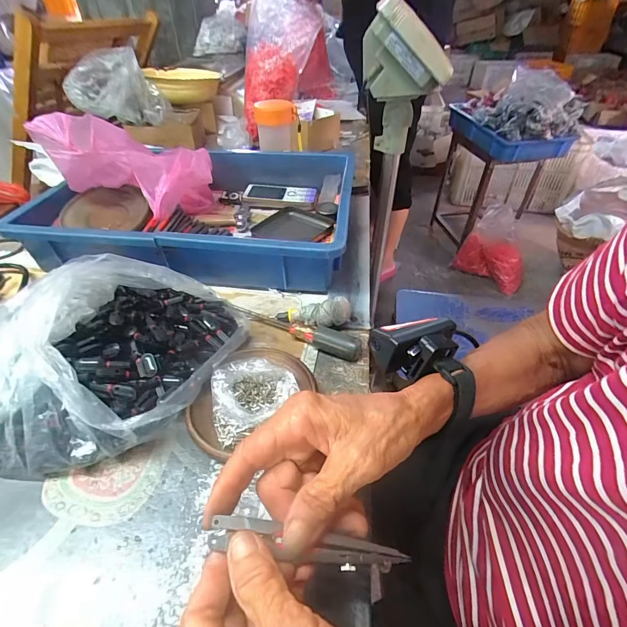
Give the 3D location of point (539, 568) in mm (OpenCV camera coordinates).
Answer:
(147, 166, 235)

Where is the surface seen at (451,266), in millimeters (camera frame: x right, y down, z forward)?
(581, -200, 1525)

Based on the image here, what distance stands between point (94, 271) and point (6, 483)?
186 mm

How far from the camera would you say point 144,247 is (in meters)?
0.421

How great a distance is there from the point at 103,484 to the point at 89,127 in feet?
1.414

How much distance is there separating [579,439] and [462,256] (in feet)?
4.555

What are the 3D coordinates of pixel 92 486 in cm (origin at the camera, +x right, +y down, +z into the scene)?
(-17.5, 13.7, 28.7)

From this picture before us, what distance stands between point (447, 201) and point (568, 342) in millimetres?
1857

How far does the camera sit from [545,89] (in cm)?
116.1

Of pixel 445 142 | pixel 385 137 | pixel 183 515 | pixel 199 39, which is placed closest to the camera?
pixel 183 515

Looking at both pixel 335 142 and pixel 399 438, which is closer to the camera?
pixel 399 438

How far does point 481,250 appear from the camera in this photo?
1.440 m

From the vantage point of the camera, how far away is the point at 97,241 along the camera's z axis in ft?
1.392

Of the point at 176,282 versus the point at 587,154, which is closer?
the point at 176,282

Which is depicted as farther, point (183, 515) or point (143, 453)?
point (143, 453)

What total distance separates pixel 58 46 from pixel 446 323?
1135mm

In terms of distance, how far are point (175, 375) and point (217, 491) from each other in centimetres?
16.3

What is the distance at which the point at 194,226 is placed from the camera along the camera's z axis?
20.57 inches

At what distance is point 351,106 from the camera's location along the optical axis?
1.111 metres

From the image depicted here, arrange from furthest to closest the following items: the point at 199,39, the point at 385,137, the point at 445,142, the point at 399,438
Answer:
the point at 445,142
the point at 199,39
the point at 385,137
the point at 399,438

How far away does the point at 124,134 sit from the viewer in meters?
0.525

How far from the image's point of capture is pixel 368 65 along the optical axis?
611 mm

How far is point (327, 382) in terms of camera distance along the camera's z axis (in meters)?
0.359
